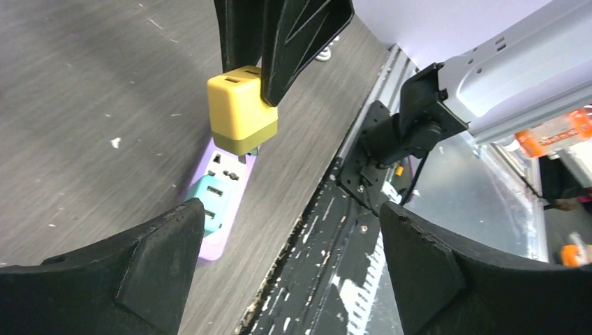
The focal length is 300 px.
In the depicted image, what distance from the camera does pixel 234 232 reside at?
0.992 ft

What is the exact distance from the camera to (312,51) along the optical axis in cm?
19.2

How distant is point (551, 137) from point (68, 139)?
3.246 ft

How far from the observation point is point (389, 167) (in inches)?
18.03

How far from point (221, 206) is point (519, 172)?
0.85 metres

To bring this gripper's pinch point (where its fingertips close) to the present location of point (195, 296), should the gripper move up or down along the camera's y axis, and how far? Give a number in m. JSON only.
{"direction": "down", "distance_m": 0.094}

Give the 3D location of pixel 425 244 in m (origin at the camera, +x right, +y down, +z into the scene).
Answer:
(0.041, 0.024, 0.094)

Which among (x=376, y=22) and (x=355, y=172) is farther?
(x=376, y=22)

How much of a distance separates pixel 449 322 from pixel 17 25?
0.37 meters

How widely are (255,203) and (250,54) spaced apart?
172mm

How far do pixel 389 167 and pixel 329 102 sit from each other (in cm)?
13.5

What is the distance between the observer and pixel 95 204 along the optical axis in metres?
0.24

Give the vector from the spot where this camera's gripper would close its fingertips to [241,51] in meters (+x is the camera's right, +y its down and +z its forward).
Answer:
(-0.032, -0.092, 0.041)

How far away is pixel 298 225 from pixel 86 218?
0.692 ft

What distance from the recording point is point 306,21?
0.17 m

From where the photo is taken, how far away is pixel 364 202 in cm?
40.9

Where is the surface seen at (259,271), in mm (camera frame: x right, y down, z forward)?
(-36, 103, 302)

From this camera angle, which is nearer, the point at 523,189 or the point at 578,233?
the point at 523,189

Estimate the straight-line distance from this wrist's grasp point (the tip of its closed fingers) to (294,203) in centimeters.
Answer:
20.7

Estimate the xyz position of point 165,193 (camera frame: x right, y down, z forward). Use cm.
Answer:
(-12.0, 2.2, 27.8)

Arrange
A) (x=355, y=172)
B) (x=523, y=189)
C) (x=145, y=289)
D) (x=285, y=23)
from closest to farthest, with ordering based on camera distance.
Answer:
(x=145, y=289) → (x=285, y=23) → (x=355, y=172) → (x=523, y=189)

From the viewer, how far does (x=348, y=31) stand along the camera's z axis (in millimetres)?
557

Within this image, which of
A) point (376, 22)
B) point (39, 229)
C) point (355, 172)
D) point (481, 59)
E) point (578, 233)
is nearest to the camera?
point (39, 229)

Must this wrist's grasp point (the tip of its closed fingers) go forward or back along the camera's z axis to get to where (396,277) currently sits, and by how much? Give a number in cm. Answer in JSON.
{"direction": "back", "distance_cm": 2.8}

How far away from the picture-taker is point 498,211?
2.081ft

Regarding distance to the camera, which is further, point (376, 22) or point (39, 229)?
point (376, 22)

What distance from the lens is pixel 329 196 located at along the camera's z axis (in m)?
0.39
